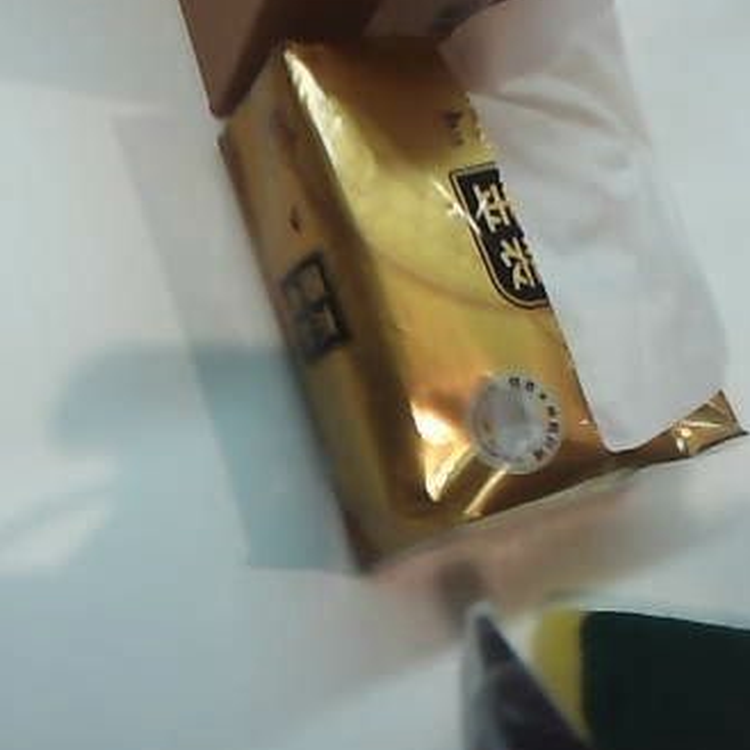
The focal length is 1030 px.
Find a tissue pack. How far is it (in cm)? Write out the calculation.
Position in the image: (436, 372)
Opposite edges: (396, 39), (549, 495)
Apparent size = √((549 - 396)² + (495 - 39)²) = 481 px
True size ≈ 12.8 cm
Depth = focal length · true size / apparent size = 1030 · 12.8 / 481 = 27.4 cm
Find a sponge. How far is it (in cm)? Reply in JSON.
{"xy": [685, 703], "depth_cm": 27.2}
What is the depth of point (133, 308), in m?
0.30
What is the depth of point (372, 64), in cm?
28.2
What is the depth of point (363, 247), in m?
0.26
